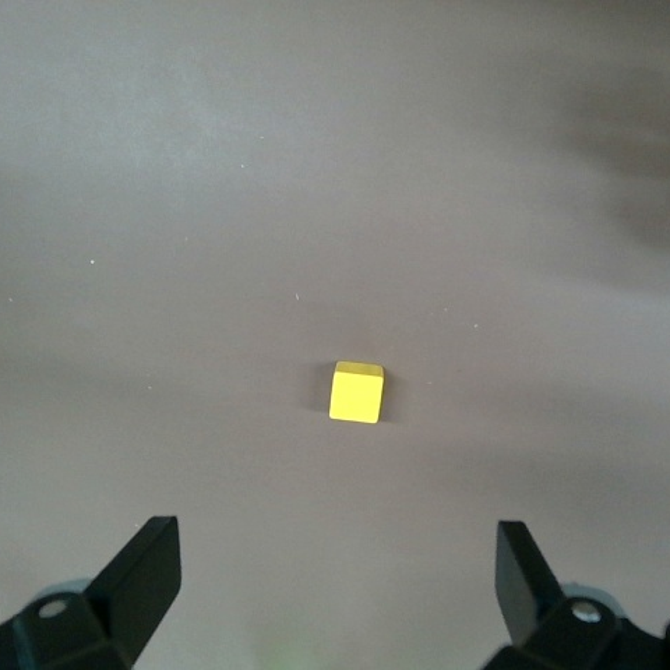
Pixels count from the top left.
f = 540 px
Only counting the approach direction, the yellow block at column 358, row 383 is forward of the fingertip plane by 371 mm.
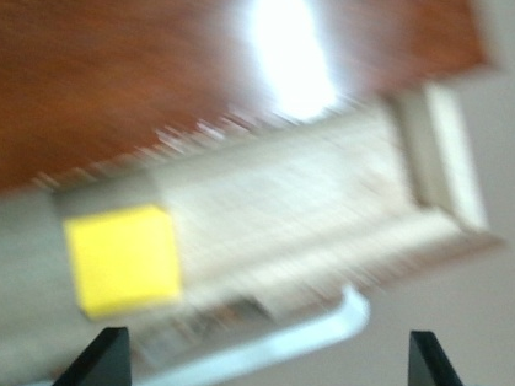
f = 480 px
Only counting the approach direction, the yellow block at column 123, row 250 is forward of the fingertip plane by 101 mm.
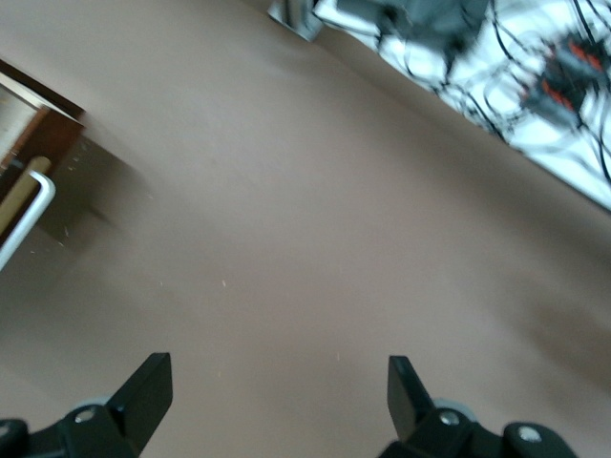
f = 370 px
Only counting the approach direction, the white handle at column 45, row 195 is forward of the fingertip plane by 307 mm.
